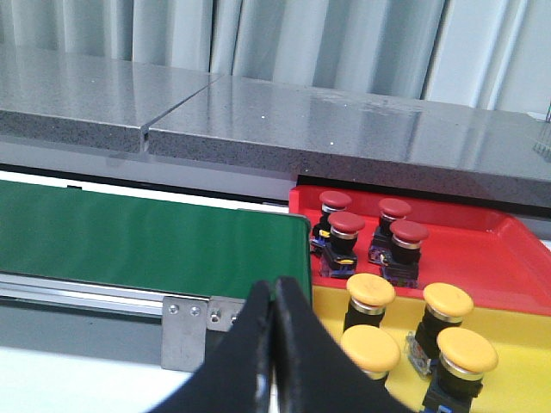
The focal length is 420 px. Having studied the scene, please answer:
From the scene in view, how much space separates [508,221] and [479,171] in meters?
0.085

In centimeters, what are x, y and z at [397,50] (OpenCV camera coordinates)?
(34.9, -41.0, 119.6)

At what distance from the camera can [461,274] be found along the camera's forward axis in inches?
20.19

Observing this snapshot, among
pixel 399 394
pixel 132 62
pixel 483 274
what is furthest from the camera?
pixel 132 62

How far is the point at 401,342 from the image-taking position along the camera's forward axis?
1.289 ft

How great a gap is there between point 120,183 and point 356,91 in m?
0.810

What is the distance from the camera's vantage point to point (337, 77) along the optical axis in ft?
4.112

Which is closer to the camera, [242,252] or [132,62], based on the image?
[242,252]

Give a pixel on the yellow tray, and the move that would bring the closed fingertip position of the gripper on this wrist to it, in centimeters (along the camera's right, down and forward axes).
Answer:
(516, 331), offset (22.7, 9.5, 28.6)

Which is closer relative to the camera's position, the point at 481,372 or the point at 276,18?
the point at 481,372

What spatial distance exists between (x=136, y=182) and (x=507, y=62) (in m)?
0.998

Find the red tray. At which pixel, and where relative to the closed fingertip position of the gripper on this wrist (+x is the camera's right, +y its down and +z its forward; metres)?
[483,250], offset (0.280, 0.041, 0.458)

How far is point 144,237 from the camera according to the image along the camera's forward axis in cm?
37.6

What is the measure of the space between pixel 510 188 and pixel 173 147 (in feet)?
1.556

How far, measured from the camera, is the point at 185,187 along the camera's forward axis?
642mm

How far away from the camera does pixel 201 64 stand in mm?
1197

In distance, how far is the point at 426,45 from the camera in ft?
3.792

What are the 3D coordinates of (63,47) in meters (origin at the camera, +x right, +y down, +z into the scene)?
(-0.610, -0.433, 1.245)

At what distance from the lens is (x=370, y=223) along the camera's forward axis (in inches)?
24.12
